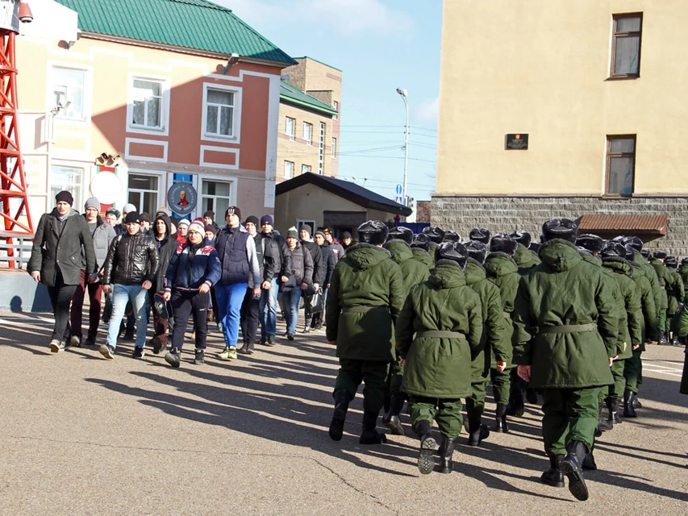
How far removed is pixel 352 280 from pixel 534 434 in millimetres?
2354

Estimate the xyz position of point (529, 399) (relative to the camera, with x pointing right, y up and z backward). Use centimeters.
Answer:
(205, -156, -1034)

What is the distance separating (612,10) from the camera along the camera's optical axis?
24683 mm

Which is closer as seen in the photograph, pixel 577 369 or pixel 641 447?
pixel 577 369

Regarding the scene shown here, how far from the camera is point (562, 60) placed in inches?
998

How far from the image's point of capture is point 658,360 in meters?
15.6

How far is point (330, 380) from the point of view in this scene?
11191mm

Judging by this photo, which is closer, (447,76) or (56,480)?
(56,480)

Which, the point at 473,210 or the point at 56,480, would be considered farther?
the point at 473,210

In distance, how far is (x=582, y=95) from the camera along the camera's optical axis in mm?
25177

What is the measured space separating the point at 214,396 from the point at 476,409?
298cm

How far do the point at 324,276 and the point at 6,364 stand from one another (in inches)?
292

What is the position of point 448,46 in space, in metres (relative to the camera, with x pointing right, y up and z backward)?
(2.99, 6.04, -26.74)

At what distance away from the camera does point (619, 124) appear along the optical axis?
81.4ft

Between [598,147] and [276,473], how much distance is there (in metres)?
20.6

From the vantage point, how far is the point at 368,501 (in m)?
5.80

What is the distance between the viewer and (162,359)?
39.6 feet

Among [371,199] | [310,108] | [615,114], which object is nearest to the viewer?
[615,114]

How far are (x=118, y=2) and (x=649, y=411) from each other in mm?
25955

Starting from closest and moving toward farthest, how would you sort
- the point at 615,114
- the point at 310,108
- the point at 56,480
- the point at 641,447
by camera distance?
the point at 56,480 → the point at 641,447 → the point at 615,114 → the point at 310,108

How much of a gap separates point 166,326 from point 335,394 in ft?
19.2

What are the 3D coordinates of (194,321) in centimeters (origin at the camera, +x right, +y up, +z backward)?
(-184, -78, -1162)

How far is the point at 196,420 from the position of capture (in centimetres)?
819
